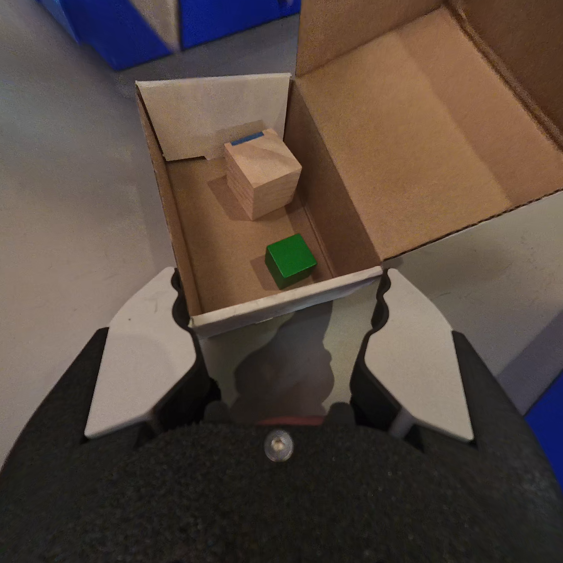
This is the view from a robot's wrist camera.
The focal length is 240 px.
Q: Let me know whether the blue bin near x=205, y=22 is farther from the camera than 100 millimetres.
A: Yes.
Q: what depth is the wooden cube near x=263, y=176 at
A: 15 centimetres.
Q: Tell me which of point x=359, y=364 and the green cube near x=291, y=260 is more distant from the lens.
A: The green cube near x=291, y=260.
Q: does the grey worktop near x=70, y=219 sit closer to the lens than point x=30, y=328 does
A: No.
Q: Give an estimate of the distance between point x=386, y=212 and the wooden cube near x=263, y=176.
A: 8 centimetres.
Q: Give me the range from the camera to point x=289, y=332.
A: 16 centimetres.
